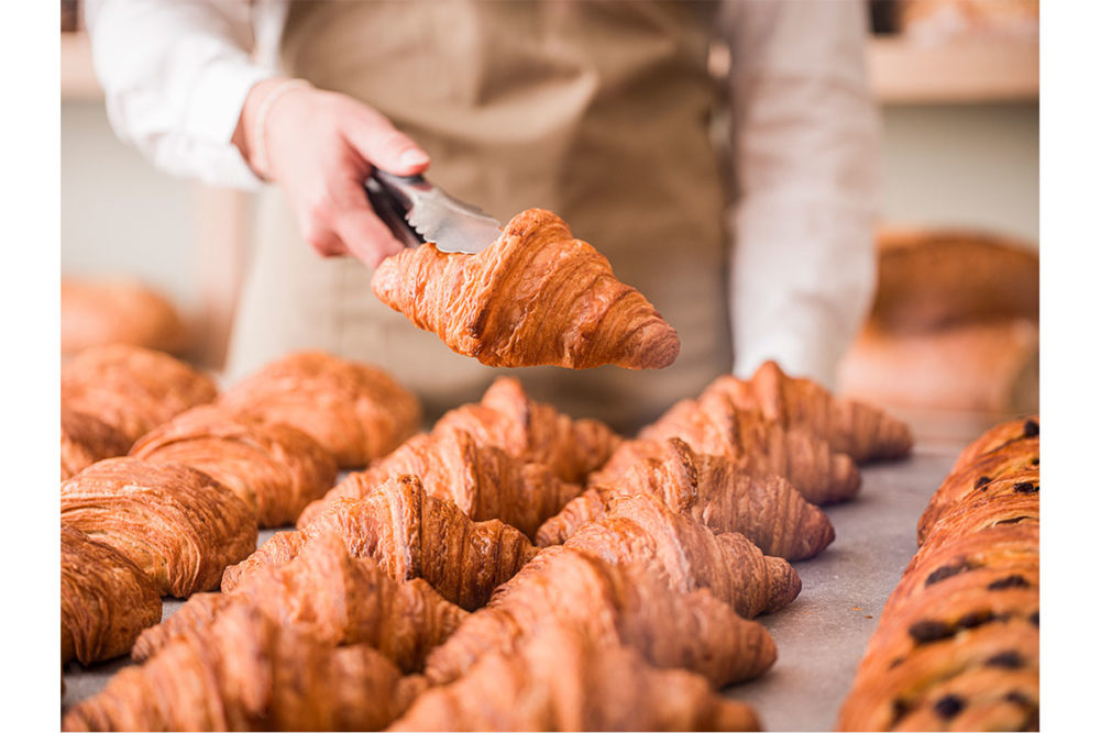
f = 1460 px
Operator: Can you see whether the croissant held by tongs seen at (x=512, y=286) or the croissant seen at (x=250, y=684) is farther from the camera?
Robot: The more distant is the croissant held by tongs.
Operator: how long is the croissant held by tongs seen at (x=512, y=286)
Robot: It's about 16.4 cm long.
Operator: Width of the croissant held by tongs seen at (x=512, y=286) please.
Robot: Somewhere near 7.7 cm.
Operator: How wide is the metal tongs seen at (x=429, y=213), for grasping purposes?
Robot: Maybe 3.2 cm.
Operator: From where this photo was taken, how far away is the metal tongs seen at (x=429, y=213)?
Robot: About 74.2 cm.
